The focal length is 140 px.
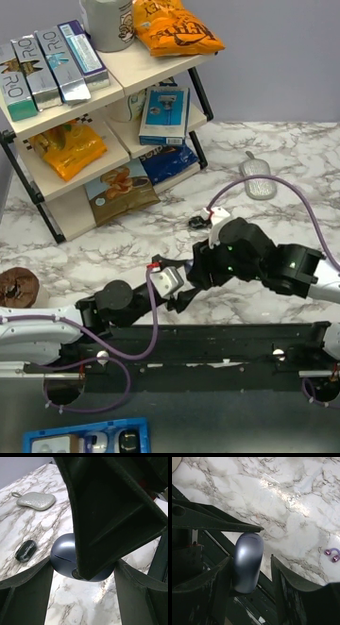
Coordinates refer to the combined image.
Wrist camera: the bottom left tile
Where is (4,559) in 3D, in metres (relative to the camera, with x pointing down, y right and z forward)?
(0.050, -0.212, 0.371)

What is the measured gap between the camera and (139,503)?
0.251ft

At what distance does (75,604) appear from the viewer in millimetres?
273

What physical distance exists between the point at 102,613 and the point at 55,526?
28.3 centimetres

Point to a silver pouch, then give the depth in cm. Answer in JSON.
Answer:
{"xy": [35, 499], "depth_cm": 51.8}

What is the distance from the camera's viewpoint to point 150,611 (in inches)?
2.30

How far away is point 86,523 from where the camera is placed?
0.090 m

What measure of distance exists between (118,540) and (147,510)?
0.091 ft

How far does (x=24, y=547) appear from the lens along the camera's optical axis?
1.176ft

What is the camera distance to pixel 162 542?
351 mm

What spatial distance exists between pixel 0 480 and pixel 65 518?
42.9cm

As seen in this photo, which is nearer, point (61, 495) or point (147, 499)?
point (147, 499)

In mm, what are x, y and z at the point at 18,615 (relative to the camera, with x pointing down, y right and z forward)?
(41, -36, 75)

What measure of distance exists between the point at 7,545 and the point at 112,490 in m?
0.408

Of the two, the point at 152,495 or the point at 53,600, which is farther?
the point at 53,600

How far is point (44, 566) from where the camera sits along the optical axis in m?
0.117

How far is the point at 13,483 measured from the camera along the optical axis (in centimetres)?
67.7

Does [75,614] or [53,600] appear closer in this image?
[75,614]
